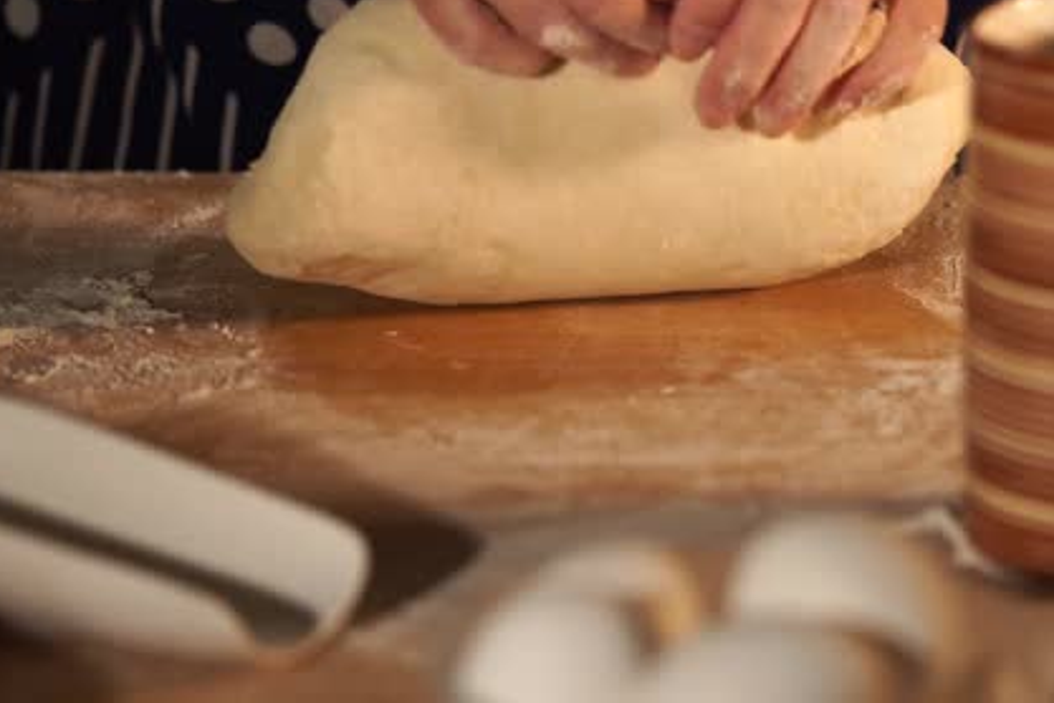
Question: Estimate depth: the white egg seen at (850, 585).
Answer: 860 mm

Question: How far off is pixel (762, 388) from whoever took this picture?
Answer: 1072 mm

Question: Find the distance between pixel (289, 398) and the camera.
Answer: 1073 mm

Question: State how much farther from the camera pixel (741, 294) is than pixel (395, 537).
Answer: 177 mm

